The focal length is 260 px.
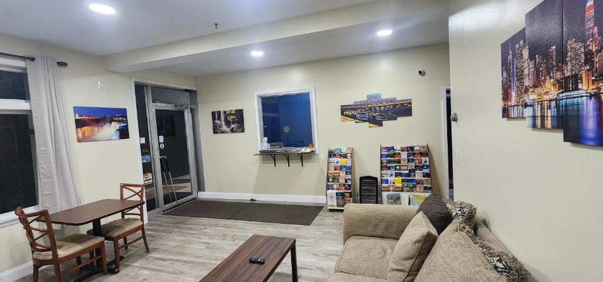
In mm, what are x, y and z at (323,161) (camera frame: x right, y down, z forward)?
(407, 376, 4711)

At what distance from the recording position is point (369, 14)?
2.50 m

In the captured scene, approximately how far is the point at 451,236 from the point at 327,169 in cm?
329

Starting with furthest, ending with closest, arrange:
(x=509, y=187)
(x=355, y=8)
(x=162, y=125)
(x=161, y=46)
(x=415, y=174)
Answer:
1. (x=162, y=125)
2. (x=415, y=174)
3. (x=161, y=46)
4. (x=355, y=8)
5. (x=509, y=187)

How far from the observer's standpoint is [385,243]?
83.0 inches

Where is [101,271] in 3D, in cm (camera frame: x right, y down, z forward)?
(-216, 141, 280)

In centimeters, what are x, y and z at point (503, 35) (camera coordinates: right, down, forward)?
(105, -55, 133)

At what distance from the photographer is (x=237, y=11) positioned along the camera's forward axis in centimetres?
254

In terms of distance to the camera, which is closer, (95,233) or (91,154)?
(95,233)

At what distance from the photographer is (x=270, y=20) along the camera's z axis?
281cm

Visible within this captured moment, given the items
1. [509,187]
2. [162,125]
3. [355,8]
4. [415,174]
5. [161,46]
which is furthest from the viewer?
[162,125]

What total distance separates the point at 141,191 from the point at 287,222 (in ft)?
6.57

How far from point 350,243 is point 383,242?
27 cm

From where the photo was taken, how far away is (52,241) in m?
2.31

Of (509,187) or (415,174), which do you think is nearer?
(509,187)

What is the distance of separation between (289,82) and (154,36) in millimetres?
2288

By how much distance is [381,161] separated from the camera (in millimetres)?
4259

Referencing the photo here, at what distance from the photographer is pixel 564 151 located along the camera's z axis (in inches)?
34.8

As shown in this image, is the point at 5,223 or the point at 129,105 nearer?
the point at 5,223

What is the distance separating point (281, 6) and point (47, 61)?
2857 millimetres

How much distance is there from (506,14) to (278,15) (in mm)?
1999

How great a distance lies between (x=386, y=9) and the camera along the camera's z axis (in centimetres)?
244

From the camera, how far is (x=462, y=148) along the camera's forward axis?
211 centimetres
